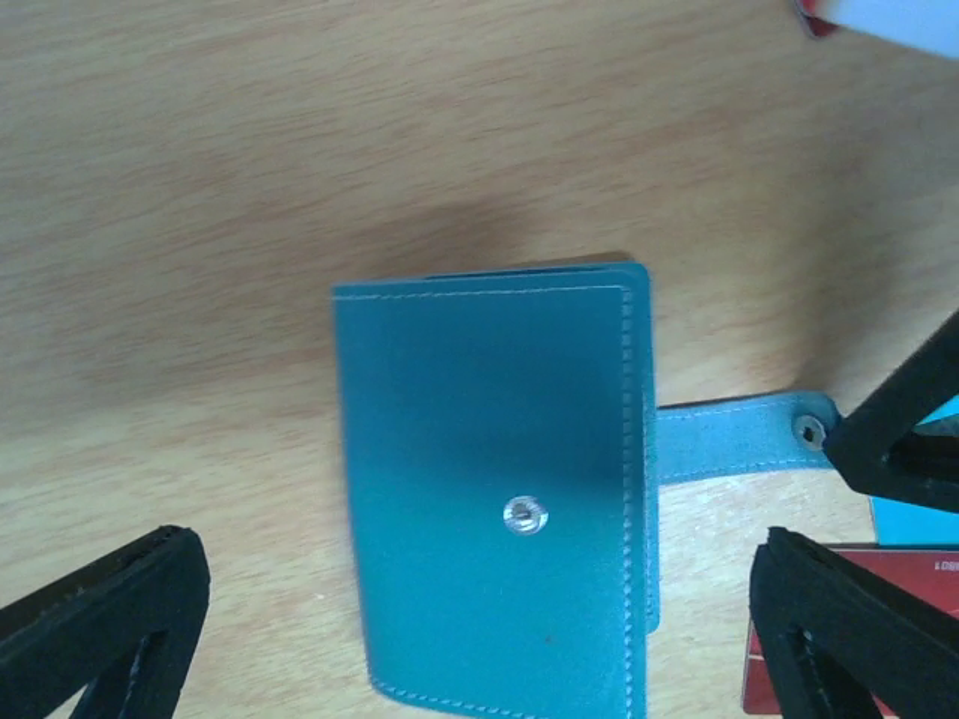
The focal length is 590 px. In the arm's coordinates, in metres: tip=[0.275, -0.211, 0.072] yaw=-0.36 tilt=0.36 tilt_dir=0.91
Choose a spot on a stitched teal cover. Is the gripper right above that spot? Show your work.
Stitched teal cover: at (495, 388)
Where the gripper would land: (462, 487)
Gap right in the picture: about 0.007 m
Gap up in the picture: about 0.023 m
Picture right, in the arm's axes = (cos(yaw), sin(yaw)) = (cos(-0.36), sin(-0.36)) = (0.936, -0.352)
Picture up, in the arm's axes = (-sin(yaw), cos(yaw)) = (0.352, 0.936)
Move = gap right * picture right + gap up * picture up = 0.007 * (0.936, -0.352) + 0.023 * (0.352, 0.936) = (0.015, 0.019) m
New position = tip + move = (0.275, -0.211) + (0.015, 0.019) = (0.290, -0.192) m
Distance to move = sqrt(0.015^2 + 0.019^2) = 0.024 m
Lined up (within 0.02 m)? 0.024 >= 0.02, so no
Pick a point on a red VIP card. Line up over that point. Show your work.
Red VIP card: at (926, 572)
Where the gripper would land: (462, 487)
Gap right in the picture: about 0.139 m
Gap up in the picture: about -0.038 m
Picture right, in the arm's axes = (cos(yaw), sin(yaw)) = (cos(-0.36), sin(-0.36)) = (0.936, -0.352)
Picture up, in the arm's axes = (-sin(yaw), cos(yaw)) = (0.352, 0.936)
Move = gap right * picture right + gap up * picture up = 0.139 * (0.936, -0.352) + (-0.038) * (0.352, 0.936) = (0.117, -0.084) m
New position = tip + move = (0.275, -0.211) + (0.117, -0.084) = (0.392, -0.295) m
Distance to move = sqrt(0.117^2 + (-0.084)^2) = 0.144 m
Lined up before the move (within 0.02 m)? 0.144 >= 0.02, so no
